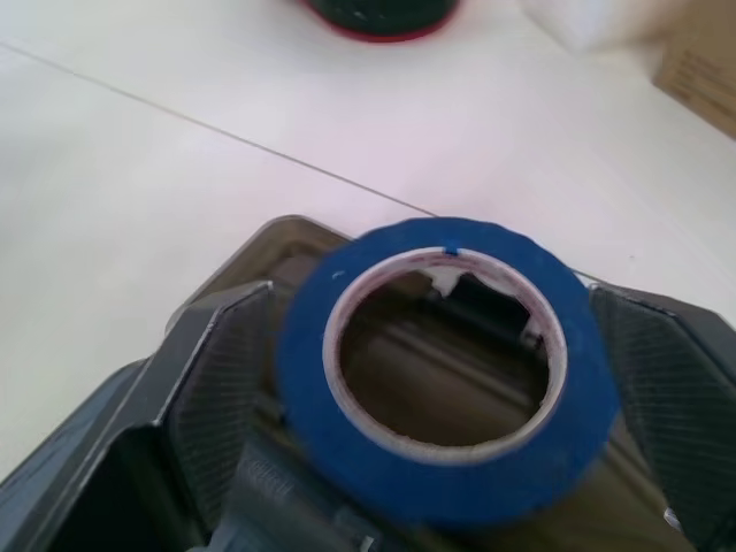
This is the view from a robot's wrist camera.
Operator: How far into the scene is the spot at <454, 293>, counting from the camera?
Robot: ~19.1 cm
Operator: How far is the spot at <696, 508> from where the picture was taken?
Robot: ~6.7 cm
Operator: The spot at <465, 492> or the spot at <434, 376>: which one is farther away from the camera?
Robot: the spot at <434, 376>
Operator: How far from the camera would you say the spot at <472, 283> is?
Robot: ~19.1 cm
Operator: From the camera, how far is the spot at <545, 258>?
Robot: ~17.7 cm
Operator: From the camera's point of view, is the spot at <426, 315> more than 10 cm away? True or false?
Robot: true
